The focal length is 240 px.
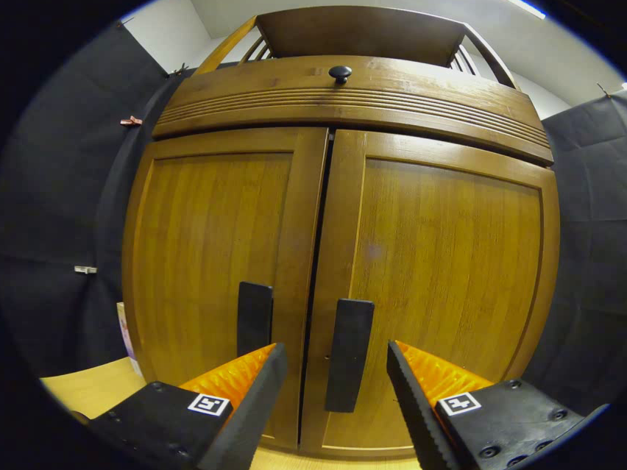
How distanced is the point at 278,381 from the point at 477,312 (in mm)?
191

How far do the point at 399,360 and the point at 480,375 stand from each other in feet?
0.57

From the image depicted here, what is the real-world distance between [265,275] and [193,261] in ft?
0.28

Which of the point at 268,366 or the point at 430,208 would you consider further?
the point at 430,208

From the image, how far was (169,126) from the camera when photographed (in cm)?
25.7

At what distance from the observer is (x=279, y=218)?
222 millimetres

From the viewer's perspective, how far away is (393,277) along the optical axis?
196 mm

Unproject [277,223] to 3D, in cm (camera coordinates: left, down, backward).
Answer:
(3.4, -1.3, -22.2)

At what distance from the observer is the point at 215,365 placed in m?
0.22

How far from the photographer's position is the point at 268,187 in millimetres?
226

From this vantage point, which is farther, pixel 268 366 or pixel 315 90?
pixel 315 90

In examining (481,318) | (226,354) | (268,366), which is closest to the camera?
(268,366)

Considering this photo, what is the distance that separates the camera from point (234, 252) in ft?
0.74

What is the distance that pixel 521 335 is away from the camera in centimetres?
16.1

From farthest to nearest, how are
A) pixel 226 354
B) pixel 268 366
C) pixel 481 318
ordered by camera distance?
pixel 226 354
pixel 481 318
pixel 268 366

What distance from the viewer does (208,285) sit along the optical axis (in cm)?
22.7

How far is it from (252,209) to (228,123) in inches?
5.08

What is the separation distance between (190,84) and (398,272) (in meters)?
0.43

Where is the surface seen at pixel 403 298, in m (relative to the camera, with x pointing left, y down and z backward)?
(-0.080, 0.065, -0.192)

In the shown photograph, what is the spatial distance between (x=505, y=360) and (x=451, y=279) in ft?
0.47

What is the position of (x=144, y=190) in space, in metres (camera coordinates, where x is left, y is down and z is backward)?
(0.225, -0.067, -0.248)

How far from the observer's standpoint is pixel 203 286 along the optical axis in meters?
0.23

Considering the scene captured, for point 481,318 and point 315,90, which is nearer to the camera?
point 481,318
